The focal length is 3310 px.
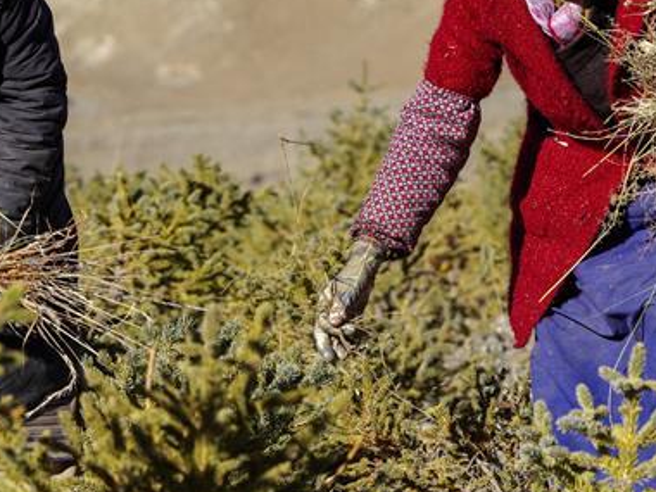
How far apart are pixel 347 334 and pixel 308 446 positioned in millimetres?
1964

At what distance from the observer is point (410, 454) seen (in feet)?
24.7

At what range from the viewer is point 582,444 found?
705 cm

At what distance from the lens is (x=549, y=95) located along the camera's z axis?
22.5 ft

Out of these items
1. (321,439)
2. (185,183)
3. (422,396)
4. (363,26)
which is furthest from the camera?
(363,26)

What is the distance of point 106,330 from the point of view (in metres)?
6.28

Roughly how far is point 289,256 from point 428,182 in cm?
310

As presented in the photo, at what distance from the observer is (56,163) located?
7451 millimetres

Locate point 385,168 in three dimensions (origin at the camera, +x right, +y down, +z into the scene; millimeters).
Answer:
(126, -169, 7210)

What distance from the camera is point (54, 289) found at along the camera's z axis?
6.33 m

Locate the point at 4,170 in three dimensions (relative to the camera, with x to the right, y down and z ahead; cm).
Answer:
(-71, -17, 725)

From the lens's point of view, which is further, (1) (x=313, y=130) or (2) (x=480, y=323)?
(1) (x=313, y=130)

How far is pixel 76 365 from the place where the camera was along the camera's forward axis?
24.2 feet

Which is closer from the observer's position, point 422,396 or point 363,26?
point 422,396

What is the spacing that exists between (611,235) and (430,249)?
6.72m

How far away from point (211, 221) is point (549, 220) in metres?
4.99

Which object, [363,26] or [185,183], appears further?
[363,26]

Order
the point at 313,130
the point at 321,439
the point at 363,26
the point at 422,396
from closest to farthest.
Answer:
the point at 321,439
the point at 422,396
the point at 313,130
the point at 363,26

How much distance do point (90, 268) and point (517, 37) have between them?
1111mm

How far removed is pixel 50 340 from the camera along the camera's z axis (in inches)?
259

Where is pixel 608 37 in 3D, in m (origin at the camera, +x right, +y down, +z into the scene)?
(0.56, -0.42, 6.66)

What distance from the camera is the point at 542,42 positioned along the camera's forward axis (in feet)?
22.0

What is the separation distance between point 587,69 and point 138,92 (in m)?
47.3
